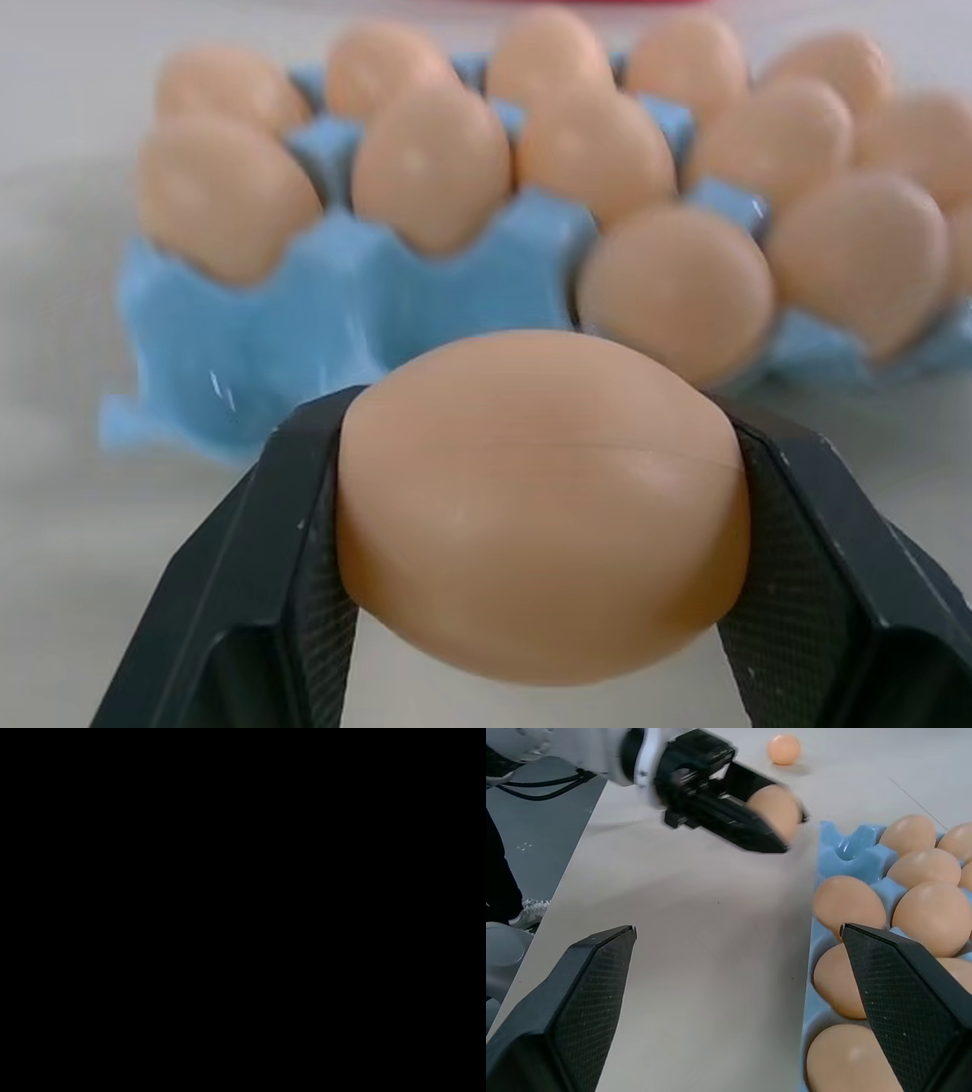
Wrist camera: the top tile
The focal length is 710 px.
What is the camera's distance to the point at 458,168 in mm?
172

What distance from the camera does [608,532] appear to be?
6.9 centimetres

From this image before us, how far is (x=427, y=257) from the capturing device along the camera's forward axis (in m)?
0.17

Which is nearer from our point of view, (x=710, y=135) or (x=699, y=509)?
(x=699, y=509)

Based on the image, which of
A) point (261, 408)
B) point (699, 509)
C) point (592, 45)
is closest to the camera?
point (699, 509)

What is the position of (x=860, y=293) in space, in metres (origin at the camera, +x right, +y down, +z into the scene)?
(0.086, -0.016, 0.163)

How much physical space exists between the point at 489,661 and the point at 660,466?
0.086 feet

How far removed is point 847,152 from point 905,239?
0.142ft

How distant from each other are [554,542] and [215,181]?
13.6cm

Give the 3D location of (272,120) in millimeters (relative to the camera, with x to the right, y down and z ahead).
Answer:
(-60, -69, 199)

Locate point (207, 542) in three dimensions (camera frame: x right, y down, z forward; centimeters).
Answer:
(-2.6, 1.7, 6.5)

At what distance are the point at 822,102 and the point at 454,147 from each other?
103 mm

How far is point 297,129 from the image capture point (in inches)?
7.86

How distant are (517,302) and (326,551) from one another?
107 millimetres

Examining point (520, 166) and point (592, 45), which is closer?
point (520, 166)

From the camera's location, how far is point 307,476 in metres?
0.07

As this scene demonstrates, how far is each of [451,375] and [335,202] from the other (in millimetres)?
118

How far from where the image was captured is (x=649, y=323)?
14.9 cm

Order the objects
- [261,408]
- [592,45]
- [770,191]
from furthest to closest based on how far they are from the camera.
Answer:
[592,45], [770,191], [261,408]

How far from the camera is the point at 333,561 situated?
72 millimetres

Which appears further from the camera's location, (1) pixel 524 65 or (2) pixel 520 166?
(1) pixel 524 65

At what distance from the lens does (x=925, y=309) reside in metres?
0.17

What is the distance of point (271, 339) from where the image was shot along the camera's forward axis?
0.16 meters
